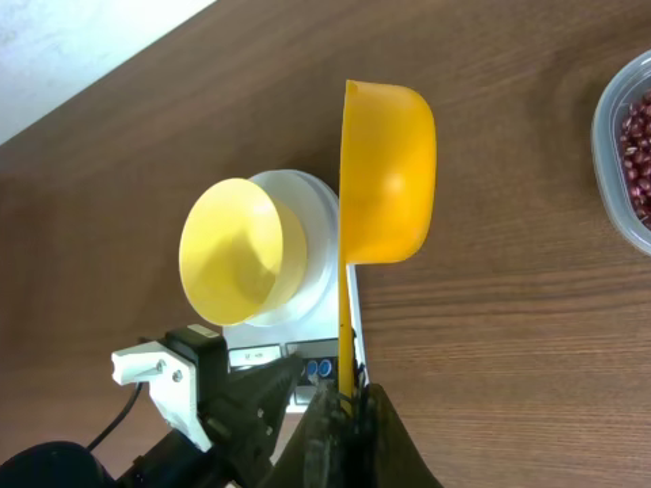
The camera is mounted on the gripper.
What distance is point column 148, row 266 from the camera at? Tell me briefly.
Roughly 56.7cm.
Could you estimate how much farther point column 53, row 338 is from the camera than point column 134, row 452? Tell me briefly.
About 14.3cm.
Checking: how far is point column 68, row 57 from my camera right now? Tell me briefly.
Looks like 64.7cm.
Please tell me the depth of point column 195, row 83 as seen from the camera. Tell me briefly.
About 55.6cm.
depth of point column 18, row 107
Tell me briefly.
About 76.2cm.
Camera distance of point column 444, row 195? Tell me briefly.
Depth: 34.9cm.
